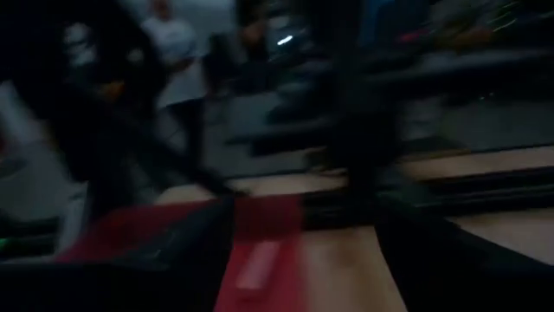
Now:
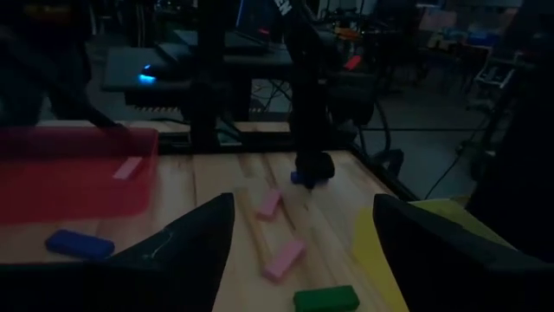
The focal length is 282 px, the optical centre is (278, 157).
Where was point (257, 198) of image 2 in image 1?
out of view
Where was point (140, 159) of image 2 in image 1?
[274, 247]
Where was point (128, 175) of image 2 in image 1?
[259, 279]
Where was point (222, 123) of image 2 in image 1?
[389, 170]
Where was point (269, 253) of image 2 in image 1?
out of view
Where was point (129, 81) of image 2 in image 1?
[253, 129]
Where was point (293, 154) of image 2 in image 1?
[541, 216]
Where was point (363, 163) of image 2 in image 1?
out of view
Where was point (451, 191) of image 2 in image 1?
out of view
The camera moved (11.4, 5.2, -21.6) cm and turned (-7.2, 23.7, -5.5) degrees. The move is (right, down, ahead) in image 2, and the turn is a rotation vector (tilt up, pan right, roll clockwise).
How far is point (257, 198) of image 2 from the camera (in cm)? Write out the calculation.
In image 1: out of view, so can't triangulate
Depth by eye ~ 49.7 cm
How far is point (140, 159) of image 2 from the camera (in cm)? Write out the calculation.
In image 1: (274, 247)
Lens distortion: small
With the camera's turn undone = (274, 247) rotated by (7.2, -23.7, 5.5) degrees = (144, 209)
Disparity in y = 209 - 159 = 50 px
Pixels from centre = 209 - 157 = 52 px
Depth = (focal length * move down - pixels from centre * move ahead) / disparity = (282 * 5.2 - 52 * (-21.6)) / 50 = (1466.4 - (-1123.2)) / 50 = 2589.6 / 50 = 51.8 cm
